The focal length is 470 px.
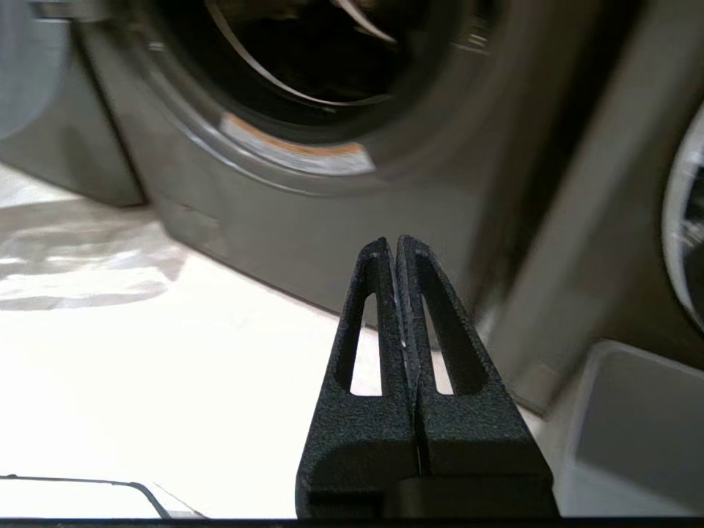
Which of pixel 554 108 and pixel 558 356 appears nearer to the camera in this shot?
pixel 554 108

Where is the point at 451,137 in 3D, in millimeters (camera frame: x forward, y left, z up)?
(531, -112, 143)

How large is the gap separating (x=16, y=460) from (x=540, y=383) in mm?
806

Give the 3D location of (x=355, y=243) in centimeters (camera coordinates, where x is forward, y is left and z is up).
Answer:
(70.1, -0.5, 3.1)

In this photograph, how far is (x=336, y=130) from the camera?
24.54 inches

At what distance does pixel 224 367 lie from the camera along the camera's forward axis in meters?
0.82

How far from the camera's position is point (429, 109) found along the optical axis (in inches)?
21.22

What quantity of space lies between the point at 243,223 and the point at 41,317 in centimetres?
44.1

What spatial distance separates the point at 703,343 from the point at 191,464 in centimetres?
69.8

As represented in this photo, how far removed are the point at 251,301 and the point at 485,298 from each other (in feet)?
1.44

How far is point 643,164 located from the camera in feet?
1.37

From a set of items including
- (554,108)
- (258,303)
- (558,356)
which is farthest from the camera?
(258,303)

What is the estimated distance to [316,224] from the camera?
27.57 inches

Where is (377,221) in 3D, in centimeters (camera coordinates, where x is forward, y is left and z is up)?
(64.7, -3.5, 5.9)

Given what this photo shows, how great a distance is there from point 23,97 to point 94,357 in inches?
17.04

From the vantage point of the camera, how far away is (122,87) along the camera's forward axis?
71.9 centimetres

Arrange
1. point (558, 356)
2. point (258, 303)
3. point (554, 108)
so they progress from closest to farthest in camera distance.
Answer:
1. point (554, 108)
2. point (558, 356)
3. point (258, 303)

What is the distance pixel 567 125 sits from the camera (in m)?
0.49

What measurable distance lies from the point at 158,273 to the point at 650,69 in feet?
2.85

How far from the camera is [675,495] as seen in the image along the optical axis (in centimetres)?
66.3

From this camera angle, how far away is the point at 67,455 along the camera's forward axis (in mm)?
717

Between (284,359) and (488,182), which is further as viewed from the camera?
(284,359)
